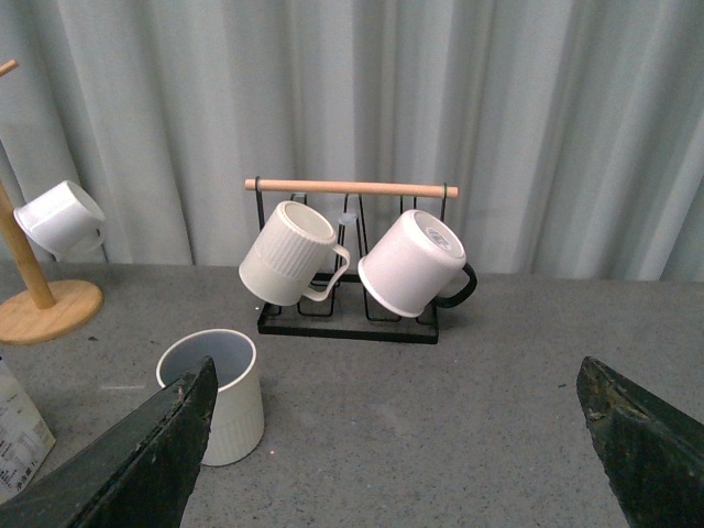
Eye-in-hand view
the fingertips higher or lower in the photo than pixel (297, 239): lower
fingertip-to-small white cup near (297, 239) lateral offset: left by 7 cm
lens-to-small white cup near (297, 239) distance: 46 cm
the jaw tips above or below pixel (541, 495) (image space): above
